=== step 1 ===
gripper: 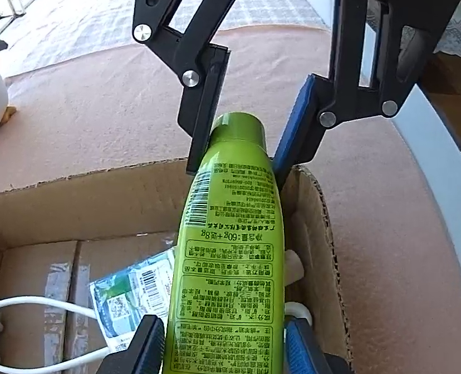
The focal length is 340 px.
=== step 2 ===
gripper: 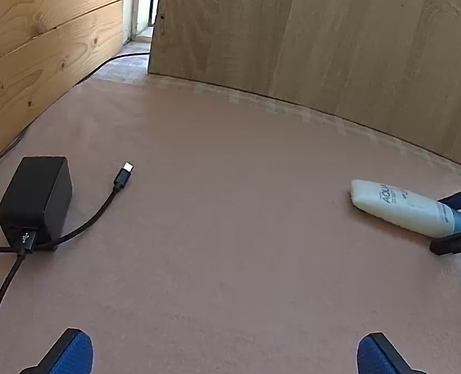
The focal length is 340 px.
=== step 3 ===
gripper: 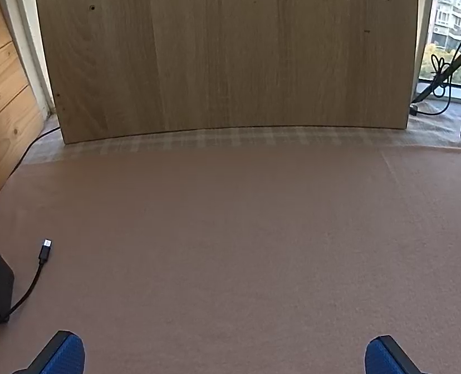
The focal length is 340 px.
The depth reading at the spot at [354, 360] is 26cm.
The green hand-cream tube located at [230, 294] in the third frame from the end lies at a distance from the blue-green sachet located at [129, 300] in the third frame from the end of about 10cm.
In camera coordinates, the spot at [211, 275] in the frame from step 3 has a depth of 34cm.
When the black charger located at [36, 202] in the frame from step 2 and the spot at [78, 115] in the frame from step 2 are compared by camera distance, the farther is the spot at [78, 115] in the frame from step 2.
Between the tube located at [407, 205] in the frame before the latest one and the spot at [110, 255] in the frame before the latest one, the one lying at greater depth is the tube located at [407, 205] in the frame before the latest one.
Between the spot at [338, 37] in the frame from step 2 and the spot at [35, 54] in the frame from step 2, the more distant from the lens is the spot at [338, 37] in the frame from step 2.
